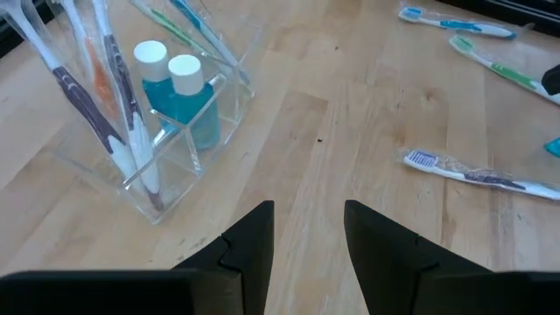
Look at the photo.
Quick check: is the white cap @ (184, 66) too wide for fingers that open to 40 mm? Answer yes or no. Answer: no
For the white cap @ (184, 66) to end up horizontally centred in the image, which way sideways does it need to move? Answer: right
